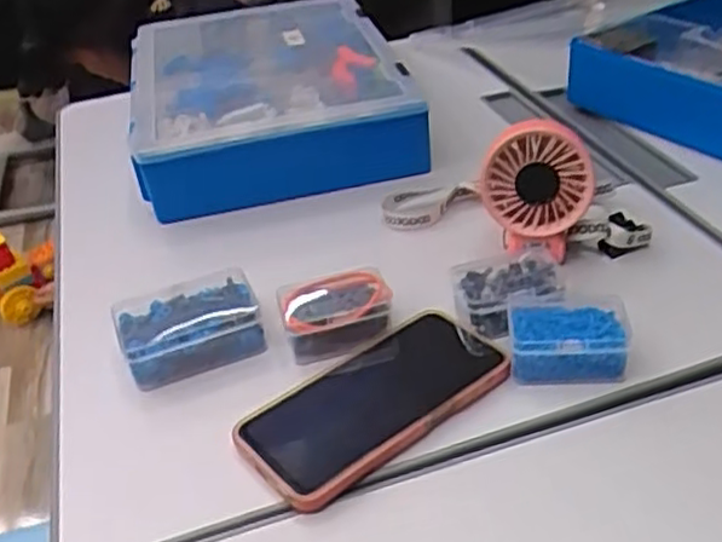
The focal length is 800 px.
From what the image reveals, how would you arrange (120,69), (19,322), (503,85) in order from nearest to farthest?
(503,85) → (120,69) → (19,322)

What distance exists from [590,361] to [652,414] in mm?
49

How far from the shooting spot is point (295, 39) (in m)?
0.86

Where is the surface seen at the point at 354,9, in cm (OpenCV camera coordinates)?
(-0.7, -30.8, 94.2)

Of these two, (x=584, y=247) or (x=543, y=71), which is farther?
(x=543, y=71)

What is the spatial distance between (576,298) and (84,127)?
0.69m

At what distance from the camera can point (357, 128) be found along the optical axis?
70.1 cm

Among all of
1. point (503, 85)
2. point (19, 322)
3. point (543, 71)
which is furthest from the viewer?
point (19, 322)

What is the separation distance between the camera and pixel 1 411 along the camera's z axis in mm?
1455

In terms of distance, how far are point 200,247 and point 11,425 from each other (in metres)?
0.86

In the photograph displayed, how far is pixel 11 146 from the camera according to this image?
2.43 m

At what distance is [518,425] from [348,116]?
0.36 metres

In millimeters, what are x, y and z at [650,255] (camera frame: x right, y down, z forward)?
(220, -11, 595)

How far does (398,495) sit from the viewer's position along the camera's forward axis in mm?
447

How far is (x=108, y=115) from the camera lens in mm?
978

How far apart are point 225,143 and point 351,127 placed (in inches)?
4.31

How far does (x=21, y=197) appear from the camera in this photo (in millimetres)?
2283

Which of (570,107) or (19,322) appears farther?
(19,322)

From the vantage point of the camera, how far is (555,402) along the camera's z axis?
480 mm

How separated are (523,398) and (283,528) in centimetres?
16.1

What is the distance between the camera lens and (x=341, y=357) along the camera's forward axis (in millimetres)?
543

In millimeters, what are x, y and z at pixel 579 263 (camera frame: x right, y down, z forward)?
(168, -6, 603)

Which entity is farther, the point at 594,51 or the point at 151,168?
the point at 594,51
